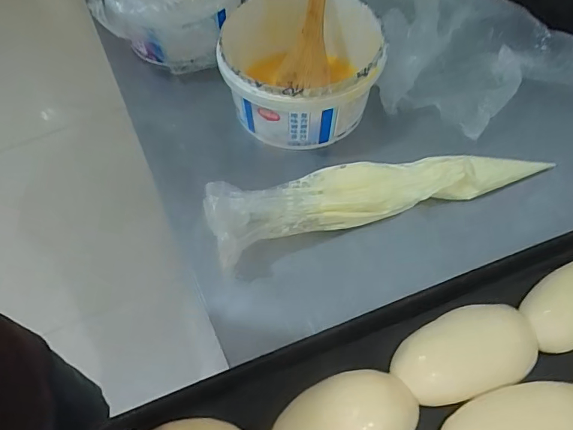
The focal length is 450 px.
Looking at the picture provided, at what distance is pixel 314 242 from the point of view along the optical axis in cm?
52.0

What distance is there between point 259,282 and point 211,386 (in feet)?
0.402

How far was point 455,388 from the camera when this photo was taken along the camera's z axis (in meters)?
0.420

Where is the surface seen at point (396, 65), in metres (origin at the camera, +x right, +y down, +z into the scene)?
(0.151, -0.206, 0.623)

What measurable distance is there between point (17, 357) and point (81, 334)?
2.658ft

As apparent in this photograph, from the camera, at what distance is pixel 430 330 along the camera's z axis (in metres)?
0.436

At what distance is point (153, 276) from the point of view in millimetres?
1363

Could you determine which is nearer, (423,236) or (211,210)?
(211,210)

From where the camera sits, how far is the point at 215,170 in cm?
62.4

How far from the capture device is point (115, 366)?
1.294 meters

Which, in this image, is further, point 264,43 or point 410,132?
point 264,43

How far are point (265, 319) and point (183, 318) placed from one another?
33.92 inches

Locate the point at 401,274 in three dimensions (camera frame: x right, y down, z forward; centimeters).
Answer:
(13.2, 6.9, 52.7)

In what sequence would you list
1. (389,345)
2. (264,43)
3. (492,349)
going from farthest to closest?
(264,43)
(389,345)
(492,349)

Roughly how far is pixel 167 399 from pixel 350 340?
0.603 ft

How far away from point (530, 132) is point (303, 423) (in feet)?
1.463

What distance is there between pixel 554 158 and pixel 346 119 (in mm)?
262

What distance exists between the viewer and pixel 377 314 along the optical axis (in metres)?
0.455

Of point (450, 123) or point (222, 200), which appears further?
point (450, 123)

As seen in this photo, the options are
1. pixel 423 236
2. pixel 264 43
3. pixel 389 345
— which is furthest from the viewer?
pixel 264 43

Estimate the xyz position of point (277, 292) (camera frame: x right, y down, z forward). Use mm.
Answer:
(-11, 86, 506)

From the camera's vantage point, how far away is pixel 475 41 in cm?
65.9

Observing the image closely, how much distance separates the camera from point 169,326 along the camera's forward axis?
4.256ft
